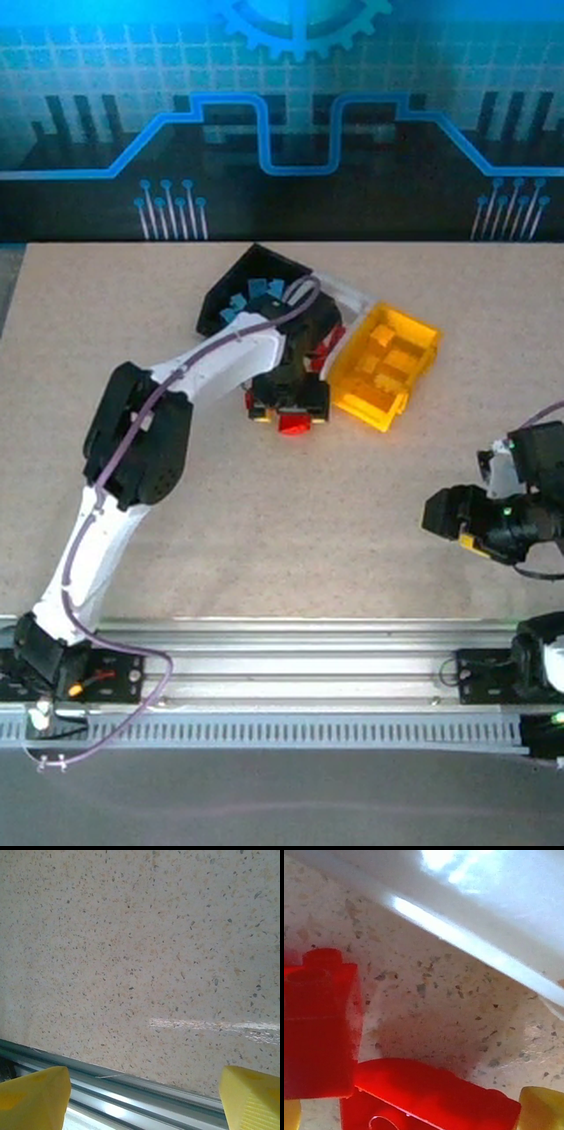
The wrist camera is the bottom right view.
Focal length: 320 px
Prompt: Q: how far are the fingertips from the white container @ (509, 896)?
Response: about 70mm

